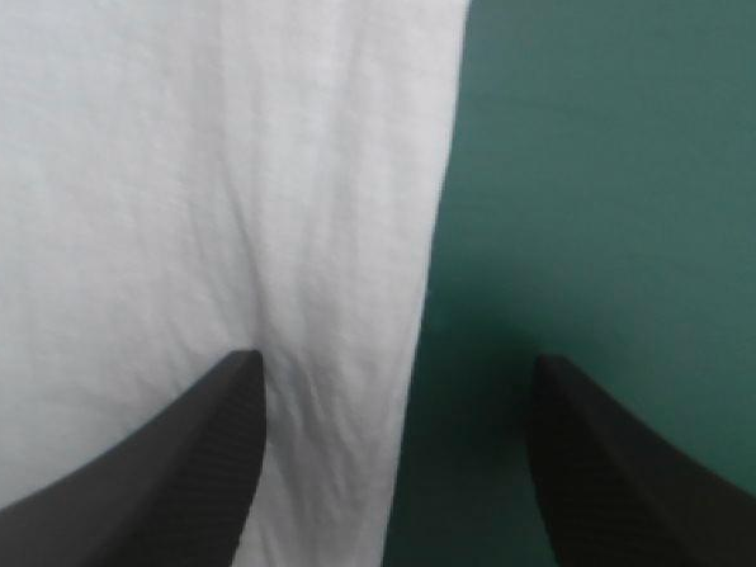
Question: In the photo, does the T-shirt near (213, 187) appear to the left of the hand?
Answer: Yes.

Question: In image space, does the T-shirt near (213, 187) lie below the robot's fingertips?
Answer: No.

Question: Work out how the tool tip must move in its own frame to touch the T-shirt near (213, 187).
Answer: 1.3 inches to the left; 1.6 inches up; 0.3 inches forward.

